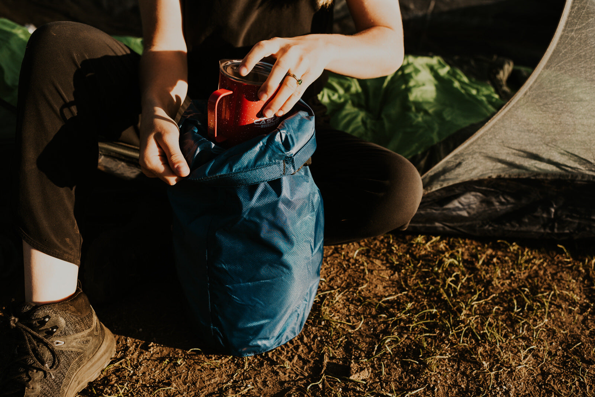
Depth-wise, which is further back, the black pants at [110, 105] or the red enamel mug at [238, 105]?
black pants
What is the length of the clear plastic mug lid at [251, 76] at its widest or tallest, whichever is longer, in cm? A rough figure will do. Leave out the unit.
8
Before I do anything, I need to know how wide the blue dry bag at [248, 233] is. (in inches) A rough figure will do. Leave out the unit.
9
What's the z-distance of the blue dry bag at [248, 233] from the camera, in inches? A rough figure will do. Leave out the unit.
34
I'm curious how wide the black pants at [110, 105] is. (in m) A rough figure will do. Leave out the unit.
0.35
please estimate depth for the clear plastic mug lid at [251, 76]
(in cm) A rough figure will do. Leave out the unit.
87
